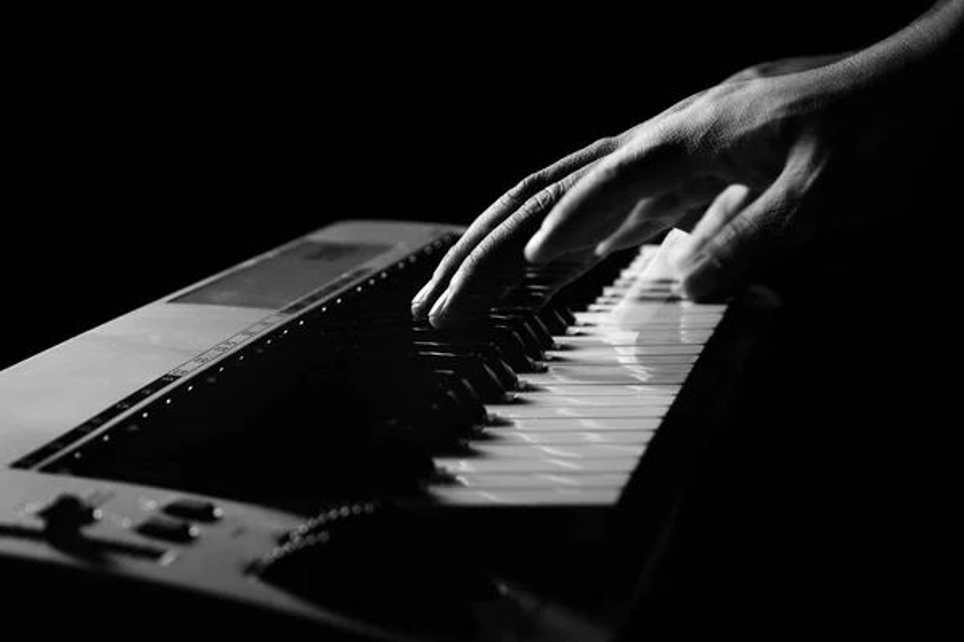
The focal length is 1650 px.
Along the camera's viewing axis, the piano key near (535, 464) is 94 cm out.
